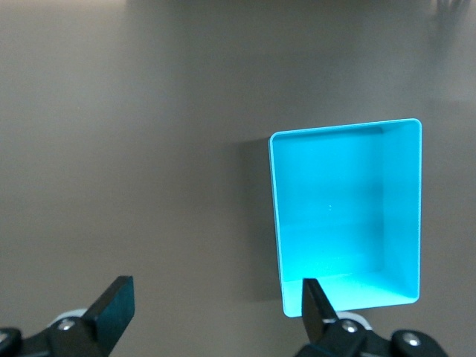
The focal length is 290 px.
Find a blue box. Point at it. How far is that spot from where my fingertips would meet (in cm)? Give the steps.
Where the fingertips would meet: pixel (220, 284), depth: about 16.4 cm
Blue box: pixel (346, 216), depth: about 55.8 cm
Ahead = object depth - fingertip depth = 55.8 - 16.4 = 39.4 cm
Right of the fingertips: about 21.8 cm
Down from the fingertips: about 1.3 cm
Distance = sqrt(ahead^2 + right^2 + down^2) = sqrt(39.4^2 + 21.8^2 + 1.3^2) = 45.0 cm
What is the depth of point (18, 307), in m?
0.565
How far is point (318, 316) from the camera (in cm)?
11.8
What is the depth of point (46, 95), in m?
0.506
